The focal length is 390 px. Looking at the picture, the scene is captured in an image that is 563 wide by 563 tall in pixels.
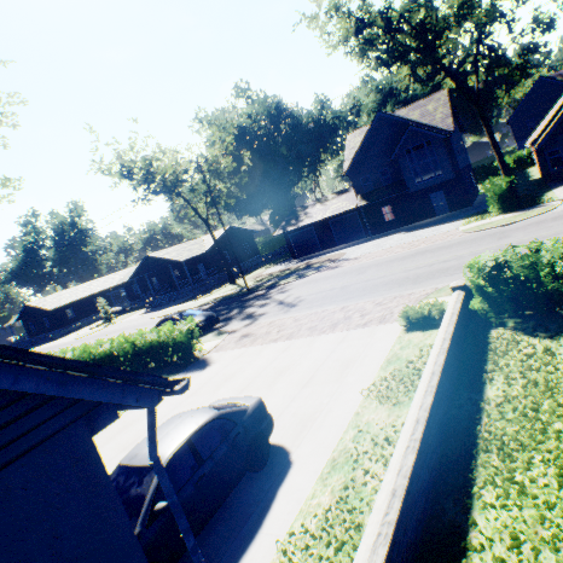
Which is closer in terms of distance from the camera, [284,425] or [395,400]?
[395,400]

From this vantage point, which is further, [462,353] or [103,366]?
[462,353]

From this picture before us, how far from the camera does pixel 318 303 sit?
20325 mm

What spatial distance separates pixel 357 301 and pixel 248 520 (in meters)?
12.0

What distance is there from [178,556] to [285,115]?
6859 cm

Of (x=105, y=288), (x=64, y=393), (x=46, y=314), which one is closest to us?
(x=64, y=393)

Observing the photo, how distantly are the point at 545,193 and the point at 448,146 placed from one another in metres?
9.87

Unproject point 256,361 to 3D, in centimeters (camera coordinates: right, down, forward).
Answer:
(-91, 302, 1519)

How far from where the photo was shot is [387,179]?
1839 inches

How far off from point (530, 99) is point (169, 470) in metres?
66.8

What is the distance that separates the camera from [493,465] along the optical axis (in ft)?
20.0

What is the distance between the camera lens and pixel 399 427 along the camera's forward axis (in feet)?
26.2

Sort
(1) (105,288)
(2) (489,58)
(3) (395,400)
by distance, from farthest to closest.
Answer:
(1) (105,288), (2) (489,58), (3) (395,400)

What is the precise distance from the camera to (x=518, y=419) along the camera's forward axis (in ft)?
22.3

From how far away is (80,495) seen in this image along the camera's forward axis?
4.17 m

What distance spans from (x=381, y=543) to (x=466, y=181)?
121ft

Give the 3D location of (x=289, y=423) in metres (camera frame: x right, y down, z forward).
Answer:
(0.22, 3.44, 9.80)

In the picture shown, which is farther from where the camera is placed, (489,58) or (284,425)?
(489,58)

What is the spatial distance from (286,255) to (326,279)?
28.7 meters

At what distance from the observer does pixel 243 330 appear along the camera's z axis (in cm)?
2077

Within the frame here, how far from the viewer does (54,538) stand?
155 inches

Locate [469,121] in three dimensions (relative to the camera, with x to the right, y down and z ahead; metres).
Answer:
(34.52, -29.46, 67.28)

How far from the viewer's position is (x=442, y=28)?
20.1 m
